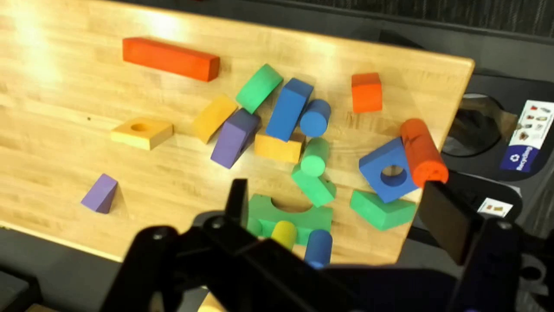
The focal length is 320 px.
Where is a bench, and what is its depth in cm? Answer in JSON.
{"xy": [160, 182], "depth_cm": 64.4}
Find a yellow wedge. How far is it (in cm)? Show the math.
Position in the image: (215, 118)
Edge pixels: (196, 136), (229, 98)
Apparent size = sqrt((229 - 196)^2 + (136 - 98)^2) = 50 px
Physical size ≈ 8.7 cm
Distance = focal length * physical size / apparent size = 320 * 8.7 / 50 = 55.7 cm
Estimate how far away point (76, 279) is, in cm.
255.8
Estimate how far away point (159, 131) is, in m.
0.545
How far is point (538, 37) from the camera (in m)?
1.196
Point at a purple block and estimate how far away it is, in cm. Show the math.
Position in the image: (233, 139)
Edge pixels: (221, 165), (248, 112)
Apparent size = sqrt((248 - 221)^2 + (165 - 112)^2) = 59 px
Physical size ≈ 9.5 cm
Distance = focal length * physical size / apparent size = 320 * 9.5 / 59 = 51.5 cm
